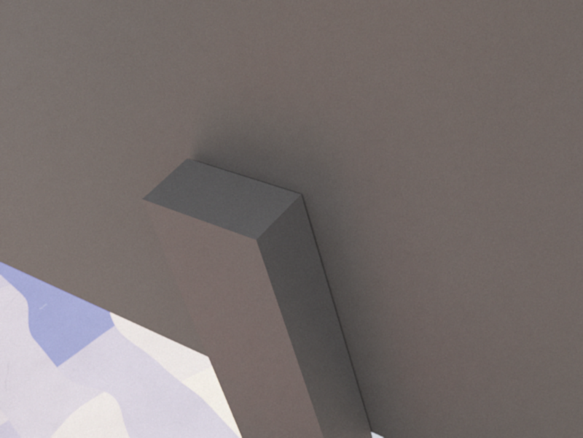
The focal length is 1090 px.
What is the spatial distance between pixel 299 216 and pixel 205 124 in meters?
0.05

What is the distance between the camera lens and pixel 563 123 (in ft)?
0.92

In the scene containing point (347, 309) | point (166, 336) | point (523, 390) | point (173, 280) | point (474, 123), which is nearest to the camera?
point (474, 123)

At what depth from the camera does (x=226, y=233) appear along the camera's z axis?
1.218 ft

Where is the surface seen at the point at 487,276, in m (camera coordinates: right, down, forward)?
(0.061, 0.018, 0.341)

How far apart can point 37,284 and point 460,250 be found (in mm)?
546

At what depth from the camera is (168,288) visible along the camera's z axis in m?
0.49

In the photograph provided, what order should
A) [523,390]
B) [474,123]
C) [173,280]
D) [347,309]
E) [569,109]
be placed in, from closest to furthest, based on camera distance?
[569,109] → [474,123] → [523,390] → [347,309] → [173,280]

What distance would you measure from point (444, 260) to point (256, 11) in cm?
9.9

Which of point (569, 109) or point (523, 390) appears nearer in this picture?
point (569, 109)

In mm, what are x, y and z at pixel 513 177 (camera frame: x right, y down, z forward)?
(62, -12, 305)

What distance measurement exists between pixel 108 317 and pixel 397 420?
0.38 m

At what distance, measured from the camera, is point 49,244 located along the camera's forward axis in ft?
1.80

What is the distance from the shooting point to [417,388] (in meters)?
0.41

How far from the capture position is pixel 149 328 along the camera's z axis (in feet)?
1.76

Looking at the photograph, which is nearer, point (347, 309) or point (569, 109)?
point (569, 109)

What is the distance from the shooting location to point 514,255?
326mm

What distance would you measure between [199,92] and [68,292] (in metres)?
0.23

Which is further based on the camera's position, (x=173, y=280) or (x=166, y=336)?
(x=166, y=336)

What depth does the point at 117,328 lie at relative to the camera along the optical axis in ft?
2.52

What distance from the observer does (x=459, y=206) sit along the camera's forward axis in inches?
12.91

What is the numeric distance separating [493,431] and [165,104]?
0.17 meters

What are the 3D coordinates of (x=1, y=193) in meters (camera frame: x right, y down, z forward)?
(-0.145, -0.013, 0.545)
